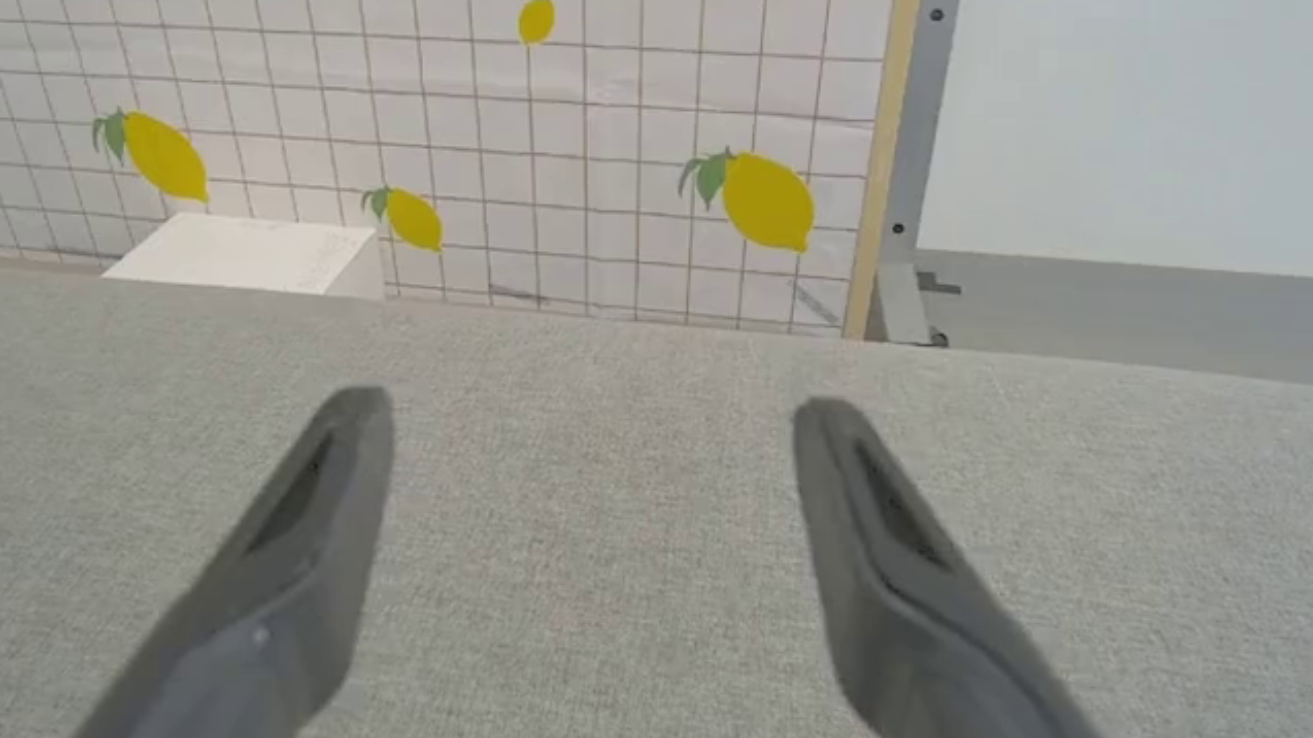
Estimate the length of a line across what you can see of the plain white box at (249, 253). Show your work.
Physical span: about 24.1 cm
Edge pixels: (139, 244), (382, 265)
Span in pixels = sqrt((382 - 139)^2 + (265 - 244)^2) = 244 px
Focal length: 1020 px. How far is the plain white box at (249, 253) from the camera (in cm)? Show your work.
Depth = focal length * physical span / span in pixels = 1020 * 24.1 / 244 = 100.7 cm
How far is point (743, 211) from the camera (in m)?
0.905
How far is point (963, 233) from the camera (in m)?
1.071
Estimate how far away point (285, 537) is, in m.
0.091
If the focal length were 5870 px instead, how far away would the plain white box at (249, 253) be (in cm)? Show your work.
Depth = focal length * physical span / span in pixels = 5870 * 24.1 / 244 = 579.8 cm
